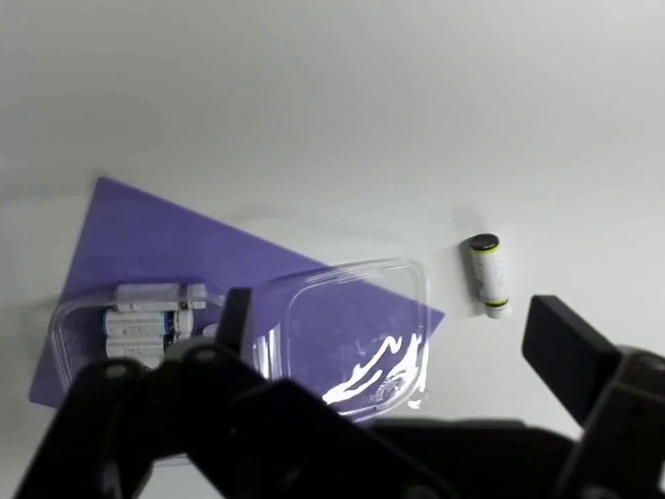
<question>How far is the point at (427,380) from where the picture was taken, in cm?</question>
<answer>51.6cm or so.</answer>
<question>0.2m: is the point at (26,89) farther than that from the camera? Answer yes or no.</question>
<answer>Yes</answer>
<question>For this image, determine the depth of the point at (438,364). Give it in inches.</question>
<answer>It's about 20.0in away.</answer>
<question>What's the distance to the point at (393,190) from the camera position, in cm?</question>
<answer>About 42.2cm.</answer>
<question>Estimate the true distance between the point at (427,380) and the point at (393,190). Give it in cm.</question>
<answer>Roughly 20.8cm in a straight line.</answer>
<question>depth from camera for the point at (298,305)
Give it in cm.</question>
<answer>45.9cm, roughly.</answer>
